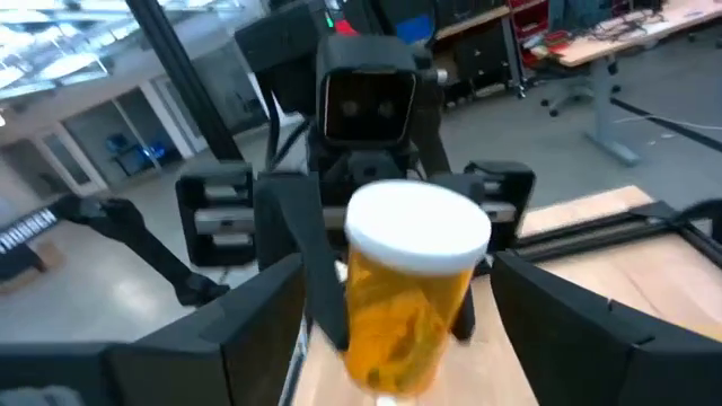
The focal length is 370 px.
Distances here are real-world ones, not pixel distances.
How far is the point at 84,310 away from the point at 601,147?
4.66m

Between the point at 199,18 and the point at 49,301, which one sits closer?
the point at 49,301

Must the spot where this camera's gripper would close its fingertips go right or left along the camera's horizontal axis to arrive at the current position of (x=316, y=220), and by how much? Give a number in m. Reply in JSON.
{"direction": "left", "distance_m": 0.030}

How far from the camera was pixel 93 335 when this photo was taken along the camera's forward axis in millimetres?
2913

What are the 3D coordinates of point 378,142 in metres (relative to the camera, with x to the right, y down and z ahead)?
(0.009, -0.034, 0.198)

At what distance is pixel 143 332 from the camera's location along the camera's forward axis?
2698 mm

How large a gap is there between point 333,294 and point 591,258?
70.1cm

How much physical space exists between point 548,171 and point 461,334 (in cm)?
283.6

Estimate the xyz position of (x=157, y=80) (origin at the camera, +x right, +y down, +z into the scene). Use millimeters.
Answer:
(-2875, -1746, 5063)

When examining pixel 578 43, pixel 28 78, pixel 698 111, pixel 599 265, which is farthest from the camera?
pixel 28 78

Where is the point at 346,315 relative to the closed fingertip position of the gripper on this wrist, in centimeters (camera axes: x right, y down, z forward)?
(-1.6, 1.7, 0.9)

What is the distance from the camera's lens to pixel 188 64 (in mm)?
596

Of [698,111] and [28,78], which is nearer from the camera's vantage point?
[698,111]

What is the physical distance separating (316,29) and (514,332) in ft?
0.63

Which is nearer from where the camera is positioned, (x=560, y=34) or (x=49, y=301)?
(x=560, y=34)

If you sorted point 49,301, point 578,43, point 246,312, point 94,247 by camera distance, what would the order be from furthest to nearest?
point 94,247, point 49,301, point 578,43, point 246,312

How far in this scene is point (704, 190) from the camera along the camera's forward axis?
6.270 feet

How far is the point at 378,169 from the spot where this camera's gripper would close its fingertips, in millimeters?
94

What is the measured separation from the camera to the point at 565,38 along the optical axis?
2.52m

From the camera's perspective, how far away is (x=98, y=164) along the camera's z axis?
5.15 metres

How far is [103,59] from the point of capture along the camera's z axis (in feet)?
15.69

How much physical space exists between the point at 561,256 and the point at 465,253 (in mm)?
724

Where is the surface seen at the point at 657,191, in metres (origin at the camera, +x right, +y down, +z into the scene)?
(1.665, -0.079, 2.035)

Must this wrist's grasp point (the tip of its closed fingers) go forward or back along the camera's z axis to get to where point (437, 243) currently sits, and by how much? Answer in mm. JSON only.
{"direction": "back", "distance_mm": 29}

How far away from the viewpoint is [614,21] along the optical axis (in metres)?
2.45

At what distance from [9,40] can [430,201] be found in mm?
5683

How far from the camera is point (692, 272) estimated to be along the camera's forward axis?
1.865 ft
